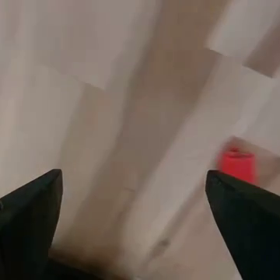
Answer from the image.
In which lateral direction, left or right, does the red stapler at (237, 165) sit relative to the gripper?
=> Right
